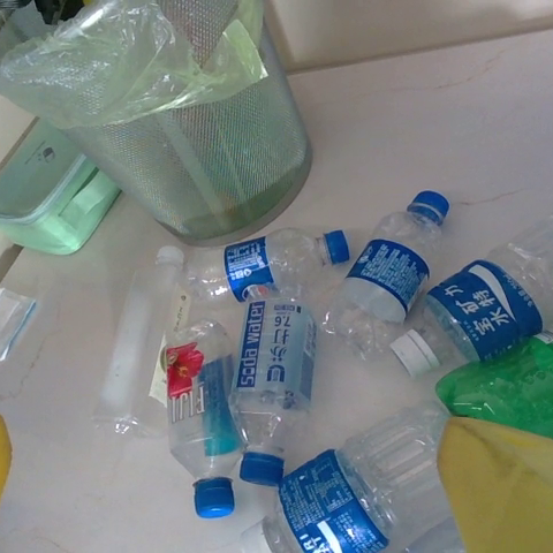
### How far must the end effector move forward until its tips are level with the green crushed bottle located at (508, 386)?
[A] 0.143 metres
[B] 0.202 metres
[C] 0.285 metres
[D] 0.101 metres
A

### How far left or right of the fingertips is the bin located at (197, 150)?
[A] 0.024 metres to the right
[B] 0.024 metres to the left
B

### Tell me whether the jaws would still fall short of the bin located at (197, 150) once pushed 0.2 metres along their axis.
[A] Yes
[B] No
A

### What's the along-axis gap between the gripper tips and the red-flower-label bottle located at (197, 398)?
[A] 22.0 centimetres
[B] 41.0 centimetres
A

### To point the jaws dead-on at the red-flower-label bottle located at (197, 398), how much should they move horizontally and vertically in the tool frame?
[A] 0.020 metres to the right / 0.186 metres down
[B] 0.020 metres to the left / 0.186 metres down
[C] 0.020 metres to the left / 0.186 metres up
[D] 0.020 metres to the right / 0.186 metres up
B

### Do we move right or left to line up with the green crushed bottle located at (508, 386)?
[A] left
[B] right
B

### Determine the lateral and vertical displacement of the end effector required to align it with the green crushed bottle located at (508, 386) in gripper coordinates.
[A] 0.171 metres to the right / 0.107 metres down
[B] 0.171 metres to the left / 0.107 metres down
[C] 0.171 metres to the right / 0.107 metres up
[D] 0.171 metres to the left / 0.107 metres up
A

